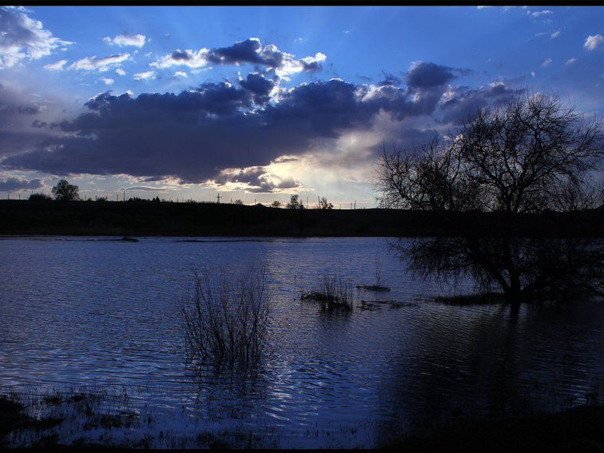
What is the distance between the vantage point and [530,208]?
55.0 feet

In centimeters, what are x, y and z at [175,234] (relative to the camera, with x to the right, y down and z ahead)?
(-2195, 140, 7661)

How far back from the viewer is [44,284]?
69.6 ft

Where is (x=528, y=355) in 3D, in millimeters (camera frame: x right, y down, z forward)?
(5336, 3053, 10575)

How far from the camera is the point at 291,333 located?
41.3 feet

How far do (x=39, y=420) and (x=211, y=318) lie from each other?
164 inches

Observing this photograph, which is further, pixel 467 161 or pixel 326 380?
pixel 467 161

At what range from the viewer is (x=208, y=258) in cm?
3571

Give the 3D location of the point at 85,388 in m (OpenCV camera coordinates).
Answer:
(-3.87, 2.89, 7.86)

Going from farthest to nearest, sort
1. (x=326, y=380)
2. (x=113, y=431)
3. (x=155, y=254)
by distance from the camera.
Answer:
(x=155, y=254), (x=326, y=380), (x=113, y=431)

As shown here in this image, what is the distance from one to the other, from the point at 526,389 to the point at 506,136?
11304 mm

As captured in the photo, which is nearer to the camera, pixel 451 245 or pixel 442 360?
pixel 442 360

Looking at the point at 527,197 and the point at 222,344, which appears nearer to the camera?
the point at 222,344

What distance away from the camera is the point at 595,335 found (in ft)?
42.0

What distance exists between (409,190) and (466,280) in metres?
10.1

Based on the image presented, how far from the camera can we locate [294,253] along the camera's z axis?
4265 cm

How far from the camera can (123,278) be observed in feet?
77.5

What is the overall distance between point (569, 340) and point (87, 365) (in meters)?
12.1

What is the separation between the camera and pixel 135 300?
56.7ft

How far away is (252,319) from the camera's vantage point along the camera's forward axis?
1319cm

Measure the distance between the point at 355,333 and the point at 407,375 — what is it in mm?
3874

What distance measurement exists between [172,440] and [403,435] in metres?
3.09

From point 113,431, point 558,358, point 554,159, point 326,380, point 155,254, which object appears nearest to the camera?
point 113,431
